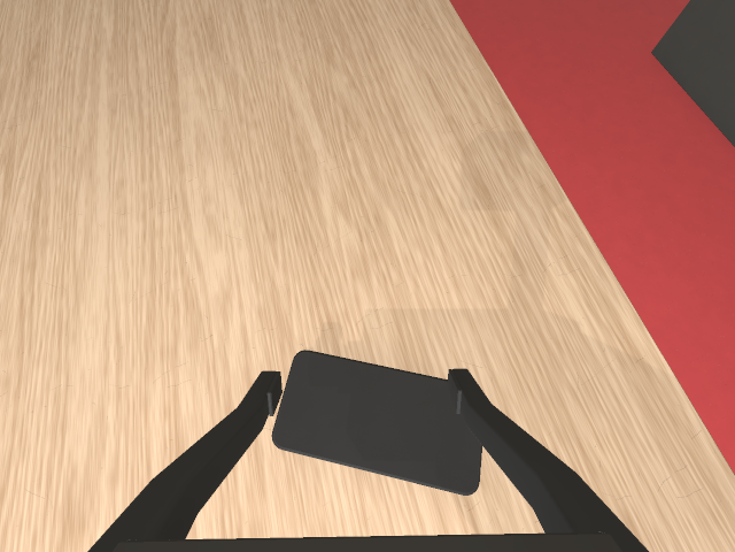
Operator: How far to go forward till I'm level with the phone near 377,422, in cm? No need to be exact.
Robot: 5 cm from the fingertips.
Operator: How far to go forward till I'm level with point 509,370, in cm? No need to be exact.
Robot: 7 cm from the fingertips.
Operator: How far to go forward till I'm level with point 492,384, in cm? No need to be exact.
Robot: 6 cm from the fingertips.
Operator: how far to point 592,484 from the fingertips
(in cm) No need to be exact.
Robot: Around 18 cm to point 592,484.
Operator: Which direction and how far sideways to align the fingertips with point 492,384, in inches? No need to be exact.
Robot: Looks like 4 in right.
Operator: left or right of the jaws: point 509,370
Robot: Right, as far as I can tell.
